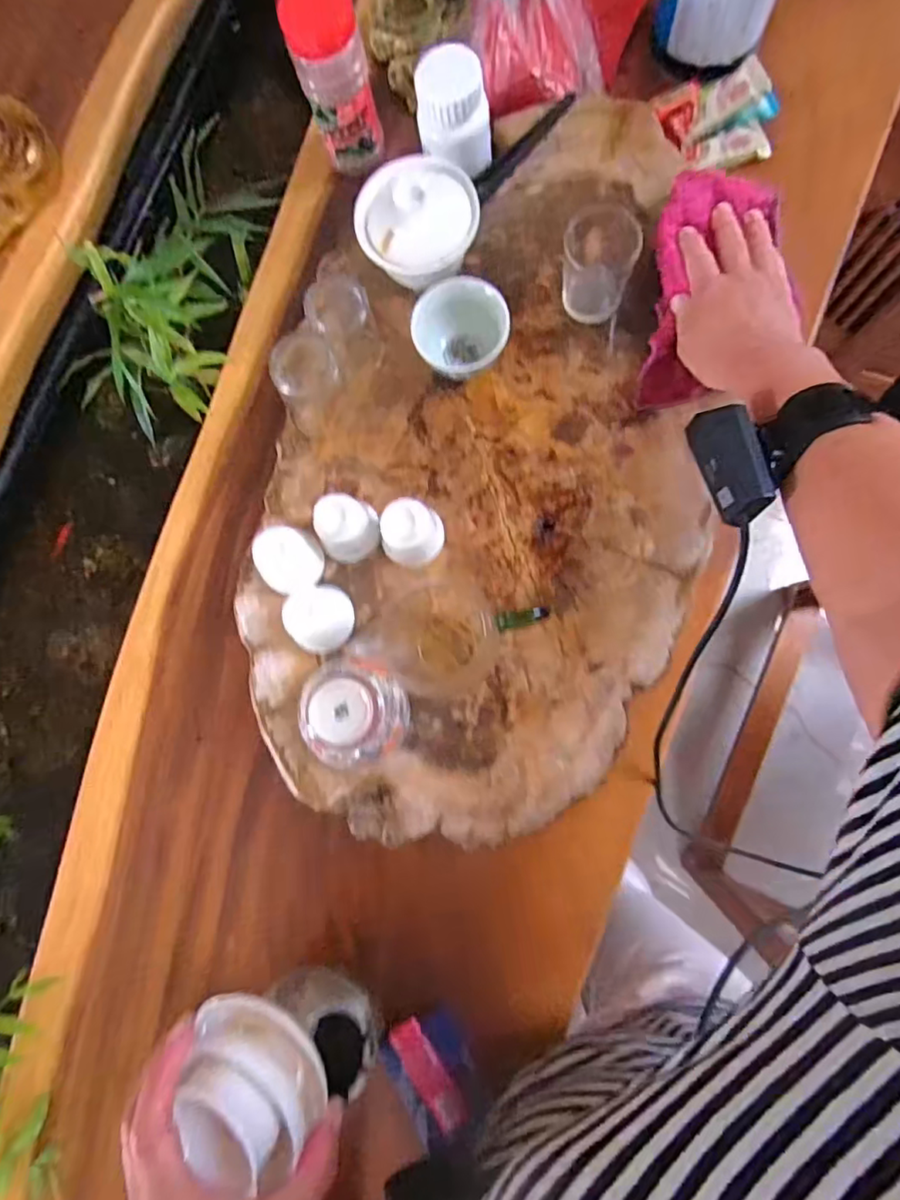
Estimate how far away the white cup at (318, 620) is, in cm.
44.9
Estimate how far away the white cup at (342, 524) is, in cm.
45.6
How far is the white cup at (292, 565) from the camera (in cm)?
45.4
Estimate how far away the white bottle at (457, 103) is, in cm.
47.6
